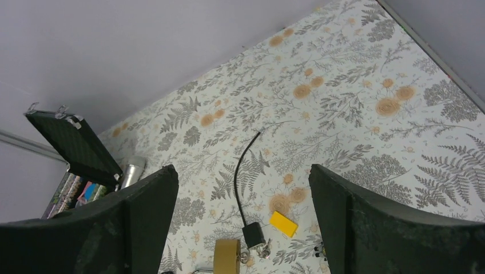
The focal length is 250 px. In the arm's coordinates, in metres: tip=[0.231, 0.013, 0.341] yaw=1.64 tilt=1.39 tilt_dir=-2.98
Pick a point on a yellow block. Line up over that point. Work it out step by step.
Yellow block: pixel (282, 222)
Where the gripper would land: (336, 235)
Error right in the image: about -0.089 m
Error up in the image: about 0.025 m
Image right, in the arm's axes = (cos(yaw), sin(yaw)) = (cos(1.64), sin(1.64)) = (-0.069, 0.998)
Image up, in the arm's axes = (-sin(yaw), cos(yaw)) = (-0.998, -0.069)
Move = error right * image right + error up * image up = -0.089 * (-0.069, 0.998) + 0.025 * (-0.998, -0.069) = (-0.019, -0.091) m
New position = tip + move = (0.231, 0.013) + (-0.019, -0.091) = (0.212, -0.078) m
Distance to move = sqrt((-0.019)^2 + (-0.091)^2) = 0.093 m
Lined up before moving (within 0.02 m)? 0.093 >= 0.02, so no
